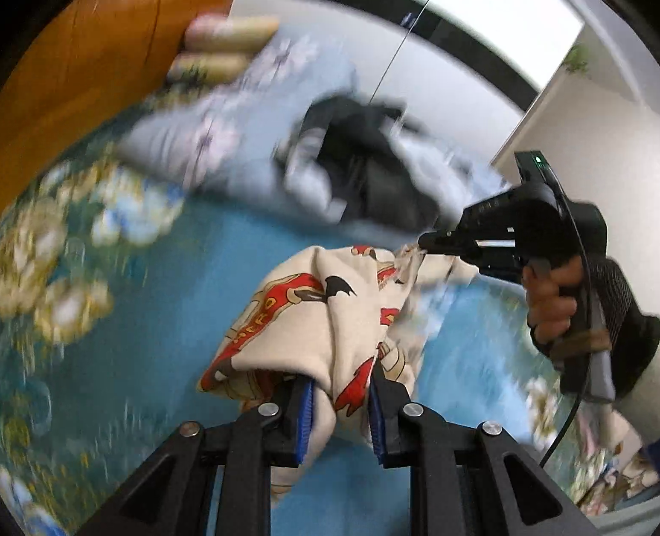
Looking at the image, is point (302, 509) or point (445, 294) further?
point (445, 294)

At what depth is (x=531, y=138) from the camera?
2.07 metres

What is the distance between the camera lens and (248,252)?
0.36m

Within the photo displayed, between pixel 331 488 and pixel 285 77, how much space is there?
0.92m

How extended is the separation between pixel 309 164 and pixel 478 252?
29.6 cm

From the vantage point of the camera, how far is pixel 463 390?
34.1 centimetres

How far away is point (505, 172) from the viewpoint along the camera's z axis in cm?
246.0

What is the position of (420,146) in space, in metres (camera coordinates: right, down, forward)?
(0.176, -0.244, 0.463)

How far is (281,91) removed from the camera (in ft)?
2.02

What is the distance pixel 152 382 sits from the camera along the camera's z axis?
21.0 cm

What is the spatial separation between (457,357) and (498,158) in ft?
10.70

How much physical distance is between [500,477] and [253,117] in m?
0.61

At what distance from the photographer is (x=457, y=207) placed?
44.9 centimetres

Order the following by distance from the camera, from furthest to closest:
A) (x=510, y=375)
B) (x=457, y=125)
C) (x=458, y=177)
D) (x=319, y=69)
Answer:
(x=457, y=125)
(x=319, y=69)
(x=458, y=177)
(x=510, y=375)

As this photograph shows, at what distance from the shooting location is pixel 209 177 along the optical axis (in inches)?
14.89

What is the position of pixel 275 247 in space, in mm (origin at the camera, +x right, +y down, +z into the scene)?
(-81, -31, 388)

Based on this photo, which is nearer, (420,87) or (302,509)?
(302,509)

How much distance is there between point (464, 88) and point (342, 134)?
58.87 inches

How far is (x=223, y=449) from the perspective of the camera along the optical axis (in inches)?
2.32

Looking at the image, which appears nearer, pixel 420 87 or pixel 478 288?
pixel 478 288

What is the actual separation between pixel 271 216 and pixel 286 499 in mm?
401

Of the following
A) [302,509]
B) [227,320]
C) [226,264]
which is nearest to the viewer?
[302,509]

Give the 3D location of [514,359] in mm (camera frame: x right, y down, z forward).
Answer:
(375, 178, 415)
